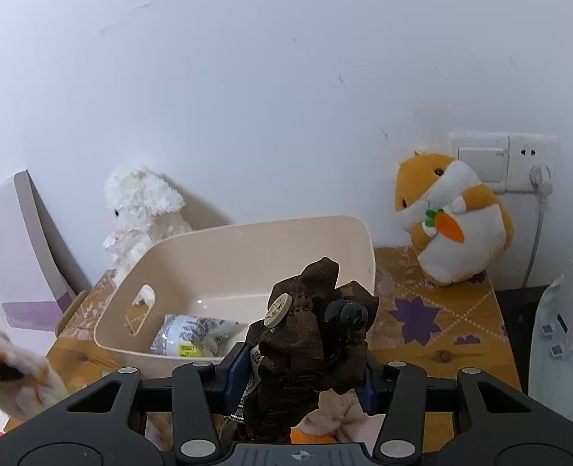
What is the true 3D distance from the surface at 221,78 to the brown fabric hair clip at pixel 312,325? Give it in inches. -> The Euclidean distance from the surface at 221,78 to the brown fabric hair clip at pixel 312,325 measures 16.0 inches.
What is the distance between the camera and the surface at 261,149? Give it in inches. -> In camera coordinates, the surface at 261,149 has a depth of 18.7 inches.
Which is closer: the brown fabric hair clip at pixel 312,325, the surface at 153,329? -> Between the surface at 153,329 and the brown fabric hair clip at pixel 312,325, the nearer to the camera turns out to be the brown fabric hair clip at pixel 312,325.
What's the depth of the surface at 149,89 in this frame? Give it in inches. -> The surface at 149,89 appears at a camera distance of 17.6 inches.
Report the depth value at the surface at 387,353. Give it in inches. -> The camera is separated from the surface at 387,353 by 13.9 inches.
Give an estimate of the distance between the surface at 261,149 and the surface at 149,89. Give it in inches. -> Between the surface at 261,149 and the surface at 149,89, the distance is 7.7 inches.
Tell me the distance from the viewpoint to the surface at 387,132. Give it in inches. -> In camera coordinates, the surface at 387,132 has a depth of 16.7 inches.
